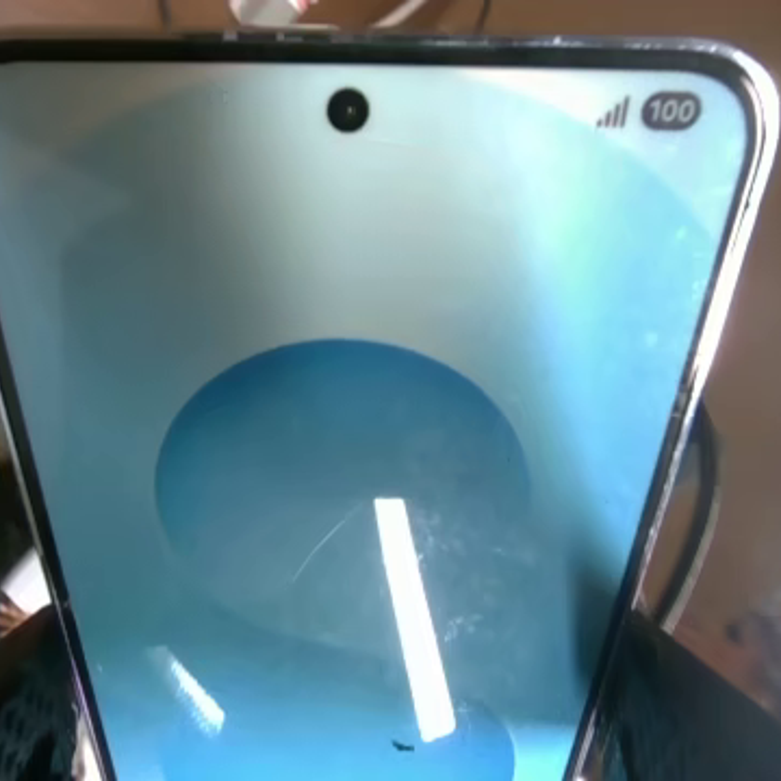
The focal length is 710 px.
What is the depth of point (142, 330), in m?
0.07
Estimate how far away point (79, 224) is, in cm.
6.5
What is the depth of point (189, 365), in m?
0.07
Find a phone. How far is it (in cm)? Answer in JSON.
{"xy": [352, 257], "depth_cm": 6.6}
